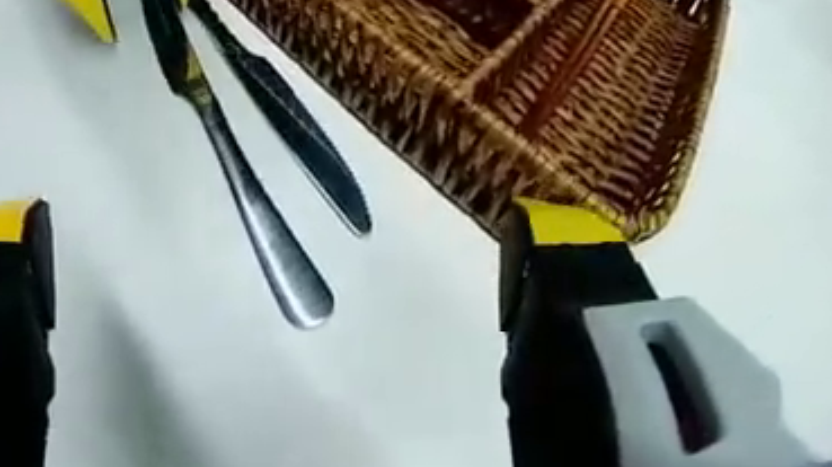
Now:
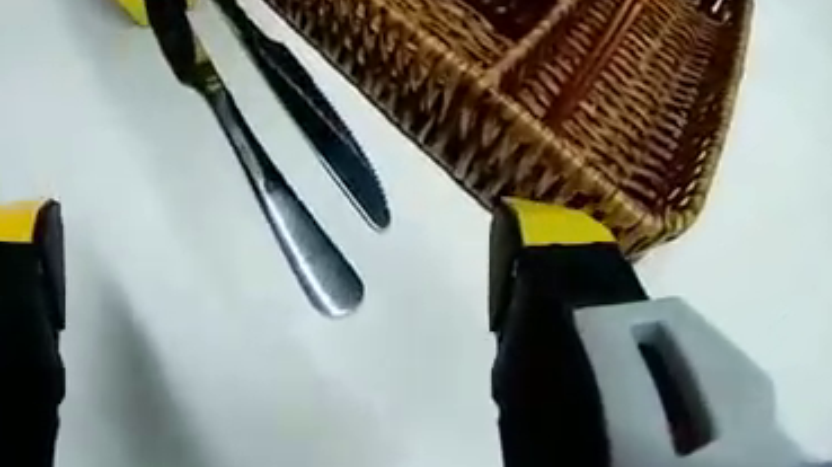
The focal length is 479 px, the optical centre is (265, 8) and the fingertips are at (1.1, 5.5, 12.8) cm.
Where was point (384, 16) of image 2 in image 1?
[361, 30]
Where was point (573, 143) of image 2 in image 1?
[549, 148]
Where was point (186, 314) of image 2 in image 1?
[175, 323]
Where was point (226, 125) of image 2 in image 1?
[213, 136]
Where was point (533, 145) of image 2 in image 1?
[507, 152]
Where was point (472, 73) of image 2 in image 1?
[447, 83]
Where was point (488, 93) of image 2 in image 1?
[462, 103]
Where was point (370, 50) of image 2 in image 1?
[348, 63]
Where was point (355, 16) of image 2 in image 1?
[333, 30]
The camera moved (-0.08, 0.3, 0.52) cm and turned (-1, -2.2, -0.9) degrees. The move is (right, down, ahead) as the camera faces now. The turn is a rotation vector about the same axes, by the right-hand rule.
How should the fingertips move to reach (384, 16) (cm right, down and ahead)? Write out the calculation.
In image 1: (361, 30)
Lens distortion: small
With the camera's turn undone = (361, 30) rotated by (1, 2.2, 0.9) degrees = (380, 23)
Parallax in y = 23 - 16 = 7 px, too small to triangulate
Depth ≈ 18.1 cm
Right of the camera = (x - centre x) * depth / focal length = (384 - 265) * 18.1 / 479 = 4.5 cm
Down from the camera = (y - centre y) * depth / focal length = (16 - 8) * 18.1 / 479 = 0.3 cm
From the fingertips = (right, down, depth) - fingertips = (4.5, 0.3, 18.1) - (1.1, 5.5, 12.8) = (3.4, -5.2, 5.3) cm
If I closed now, would that point be between the fingertips? no
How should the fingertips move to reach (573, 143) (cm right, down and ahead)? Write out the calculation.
In image 1: (549, 148)
Lens distortion: too large to triangulate
Depth ≈ 17.8 cm
Right of the camera ≈ 14.0 cm
Down from the camera ≈ 6.1 cm
From the fingertips = (right, down, depth) - fingertips = (14.0, 6.1, 17.8) - (1.1, 5.5, 12.8) = (12.9, 0.6, 5.0) cm
If I closed now, would that point be between the fingertips? no
